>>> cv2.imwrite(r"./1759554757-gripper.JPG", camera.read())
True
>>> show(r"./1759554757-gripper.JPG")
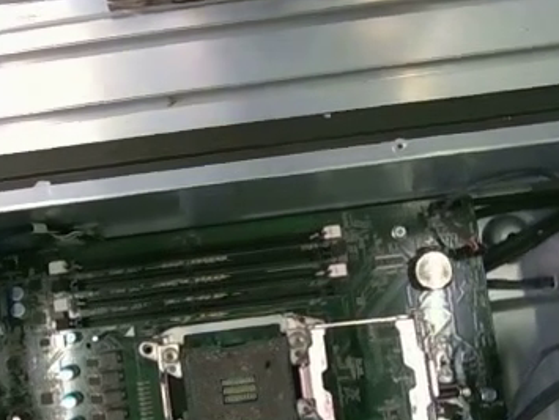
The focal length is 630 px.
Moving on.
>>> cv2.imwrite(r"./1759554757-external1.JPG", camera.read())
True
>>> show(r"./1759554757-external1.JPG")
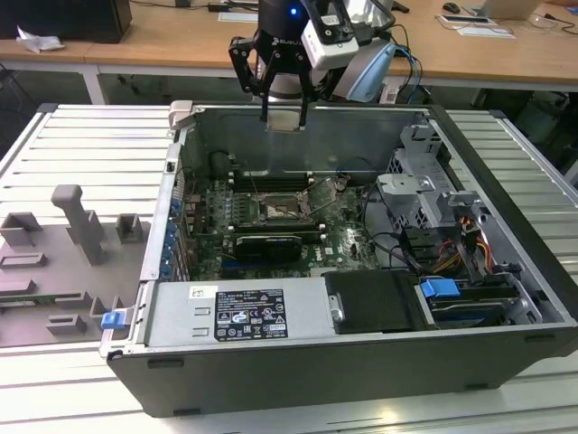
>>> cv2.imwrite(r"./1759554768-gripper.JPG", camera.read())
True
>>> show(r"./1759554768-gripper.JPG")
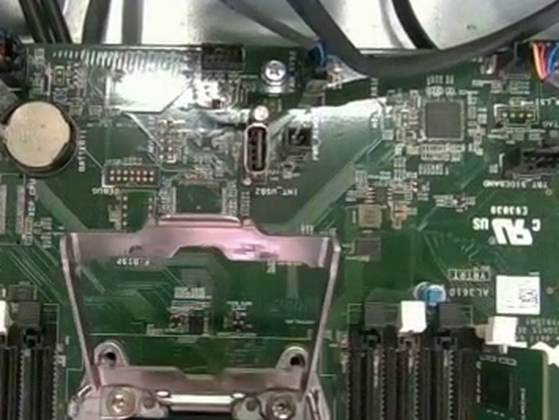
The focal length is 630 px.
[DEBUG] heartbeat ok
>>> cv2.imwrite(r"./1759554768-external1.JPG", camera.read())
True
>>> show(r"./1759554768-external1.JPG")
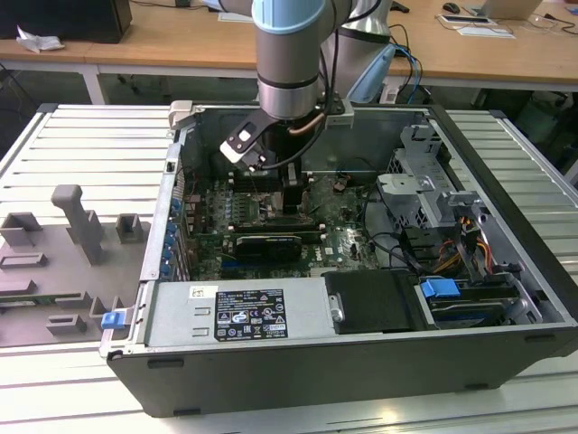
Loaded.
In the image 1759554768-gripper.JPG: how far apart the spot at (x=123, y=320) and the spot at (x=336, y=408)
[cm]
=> About 6.8 centimetres, straight-line.
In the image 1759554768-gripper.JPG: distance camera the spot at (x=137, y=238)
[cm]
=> That's 18.4 centimetres.
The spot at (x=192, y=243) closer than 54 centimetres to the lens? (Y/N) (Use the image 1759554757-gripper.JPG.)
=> Y
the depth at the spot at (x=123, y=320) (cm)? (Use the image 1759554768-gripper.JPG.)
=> Roughly 18.1 centimetres from the viewpoint.
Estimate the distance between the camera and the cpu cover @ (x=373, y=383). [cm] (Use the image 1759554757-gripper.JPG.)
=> 34.2 centimetres from the camera.
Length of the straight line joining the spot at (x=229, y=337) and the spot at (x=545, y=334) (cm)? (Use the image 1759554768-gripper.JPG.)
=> Around 9.5 centimetres, point to point.
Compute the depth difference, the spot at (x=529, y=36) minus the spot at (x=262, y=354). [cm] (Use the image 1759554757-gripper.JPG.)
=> 7.0 centimetres behind.
